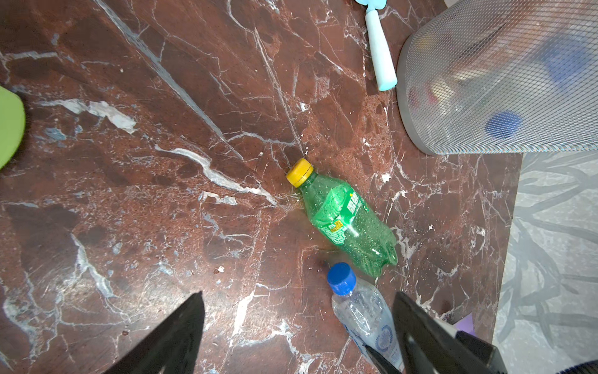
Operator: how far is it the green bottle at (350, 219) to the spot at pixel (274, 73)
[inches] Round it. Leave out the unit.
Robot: 7
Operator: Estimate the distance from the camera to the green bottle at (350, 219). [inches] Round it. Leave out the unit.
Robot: 9
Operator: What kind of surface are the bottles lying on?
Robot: A reddish-brown marble-patterned surface
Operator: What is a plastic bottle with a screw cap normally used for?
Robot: It is normally used for holding drinks or other liquids.
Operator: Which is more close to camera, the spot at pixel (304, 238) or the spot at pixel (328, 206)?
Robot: spot at pixel (328, 206)
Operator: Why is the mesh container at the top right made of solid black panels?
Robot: It isn't; its sides are a silvery-grey mesh that you can partly see through.
